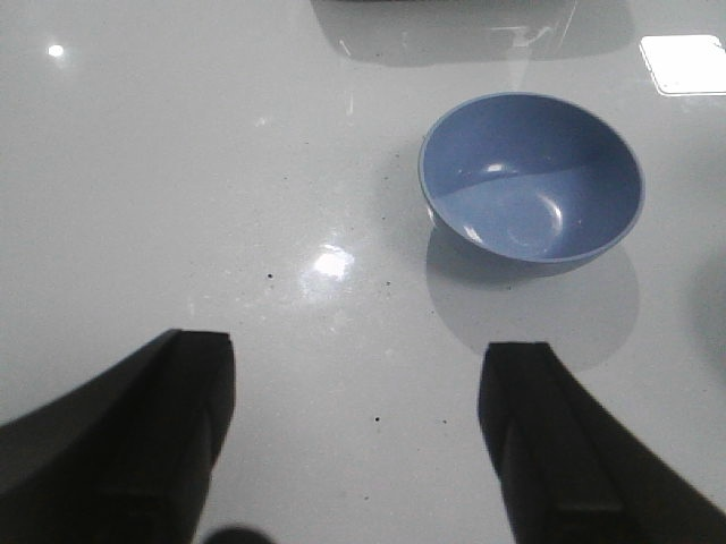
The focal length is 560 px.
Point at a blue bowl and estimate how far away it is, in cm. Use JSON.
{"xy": [532, 178], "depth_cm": 39.6}
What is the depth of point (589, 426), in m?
0.09
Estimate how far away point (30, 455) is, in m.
0.07
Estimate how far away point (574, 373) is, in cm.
32.7
